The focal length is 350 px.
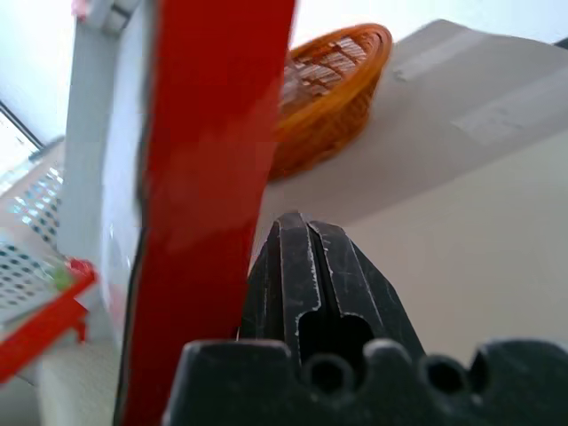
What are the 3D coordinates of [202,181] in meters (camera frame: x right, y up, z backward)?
(-0.014, 0.006, -0.063)

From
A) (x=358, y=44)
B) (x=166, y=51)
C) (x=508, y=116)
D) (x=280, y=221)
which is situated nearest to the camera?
(x=166, y=51)

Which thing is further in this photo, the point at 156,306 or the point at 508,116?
the point at 508,116

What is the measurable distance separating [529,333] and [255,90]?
166 mm

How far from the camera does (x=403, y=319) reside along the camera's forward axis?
2.54 inches

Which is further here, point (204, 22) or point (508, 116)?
point (508, 116)

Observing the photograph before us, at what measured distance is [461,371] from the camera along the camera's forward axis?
0.183ft

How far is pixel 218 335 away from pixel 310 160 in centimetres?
27.0

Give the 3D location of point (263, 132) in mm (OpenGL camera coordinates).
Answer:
(-3, 15, -64)

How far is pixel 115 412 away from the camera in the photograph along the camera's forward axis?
7.6 centimetres

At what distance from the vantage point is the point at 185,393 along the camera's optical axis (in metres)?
0.051

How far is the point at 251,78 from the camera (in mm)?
60

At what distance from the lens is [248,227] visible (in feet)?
0.229

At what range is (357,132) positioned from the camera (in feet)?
1.099

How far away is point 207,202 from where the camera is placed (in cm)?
6.5

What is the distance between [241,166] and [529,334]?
160mm

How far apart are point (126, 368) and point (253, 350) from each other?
32mm

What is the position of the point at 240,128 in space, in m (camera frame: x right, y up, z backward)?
(-0.007, 0.015, -0.062)

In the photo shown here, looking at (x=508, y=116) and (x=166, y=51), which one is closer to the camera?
(x=166, y=51)

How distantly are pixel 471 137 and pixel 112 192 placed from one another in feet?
0.836

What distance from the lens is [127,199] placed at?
8.1cm

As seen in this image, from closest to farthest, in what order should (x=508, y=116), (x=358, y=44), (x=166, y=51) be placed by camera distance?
1. (x=166, y=51)
2. (x=508, y=116)
3. (x=358, y=44)
